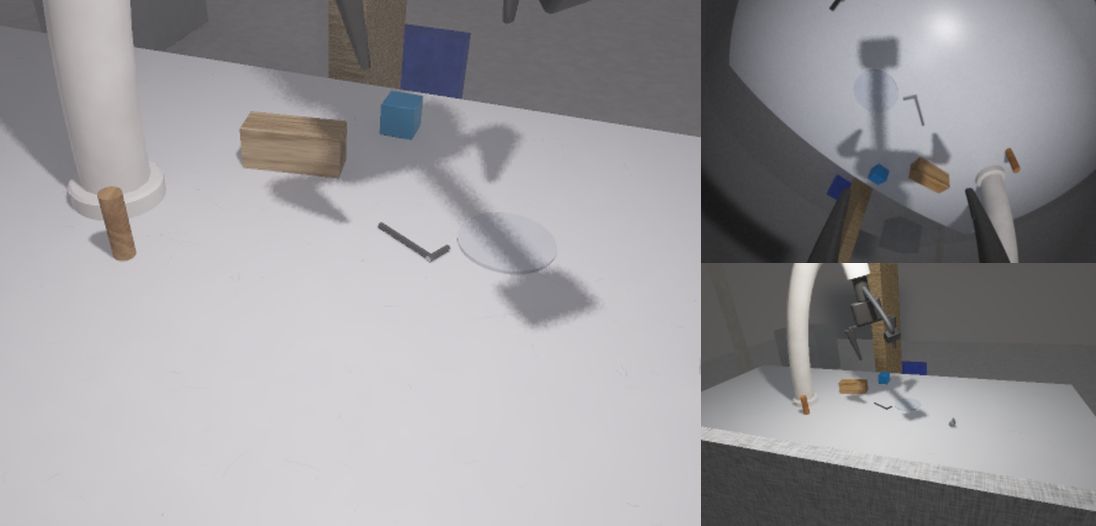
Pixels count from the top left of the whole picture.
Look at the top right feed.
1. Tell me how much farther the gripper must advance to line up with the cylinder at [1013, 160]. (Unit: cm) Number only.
11.1
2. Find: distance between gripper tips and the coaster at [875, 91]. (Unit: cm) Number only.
20.9
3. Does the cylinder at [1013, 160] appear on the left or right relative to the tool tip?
right
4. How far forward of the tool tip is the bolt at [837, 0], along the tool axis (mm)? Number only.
204
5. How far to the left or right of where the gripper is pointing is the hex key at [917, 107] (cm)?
right: 2.5
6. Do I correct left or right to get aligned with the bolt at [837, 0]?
left
